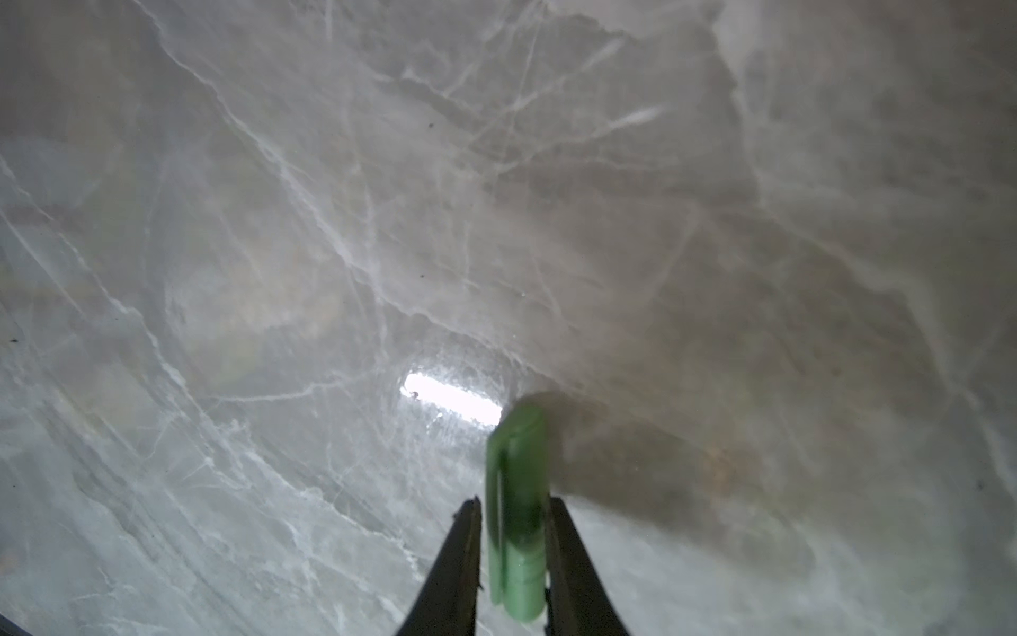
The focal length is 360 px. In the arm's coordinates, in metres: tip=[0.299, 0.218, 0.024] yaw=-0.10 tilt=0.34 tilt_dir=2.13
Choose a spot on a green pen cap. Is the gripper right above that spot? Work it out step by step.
Green pen cap: at (517, 442)
Spot straight below the gripper: (510, 514)
Gap right in the image ≈ 0.001 m
Gap up in the image ≈ 0.017 m
Image right, in the arm's axes = (cos(yaw), sin(yaw)) = (cos(-0.10), sin(-0.10)) = (0.995, -0.100)
Image up, in the arm's axes = (-sin(yaw), cos(yaw)) = (0.100, 0.995)
Move = gap right · image right + gap up · image up = 0.001 · (0.995, -0.100) + 0.017 · (0.100, 0.995) = (0.003, 0.017) m
Goal = tip + move = (0.299, 0.218) + (0.003, 0.017) = (0.302, 0.235) m
Distance to move = √(0.003² + 0.017²) = 0.017 m
Lined up (within 0.02 m)? 0.017 < 0.02, so yes
